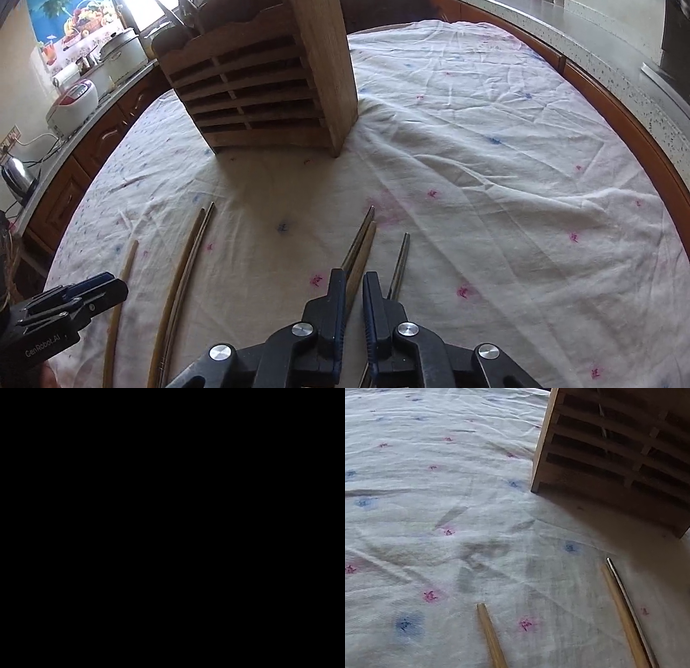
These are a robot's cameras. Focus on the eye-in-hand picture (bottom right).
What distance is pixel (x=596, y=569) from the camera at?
It's about 19.6 cm away.
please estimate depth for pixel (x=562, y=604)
Its depth is about 16.7 cm.
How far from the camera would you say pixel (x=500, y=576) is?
Pixel (x=500, y=576) sits about 17.1 cm away.
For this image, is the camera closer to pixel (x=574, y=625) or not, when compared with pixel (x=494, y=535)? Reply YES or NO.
YES
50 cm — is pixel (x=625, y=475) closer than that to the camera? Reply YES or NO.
YES
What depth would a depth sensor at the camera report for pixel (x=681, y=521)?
25.1 cm from the camera.
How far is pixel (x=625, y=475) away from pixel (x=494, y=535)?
approx 11.4 cm
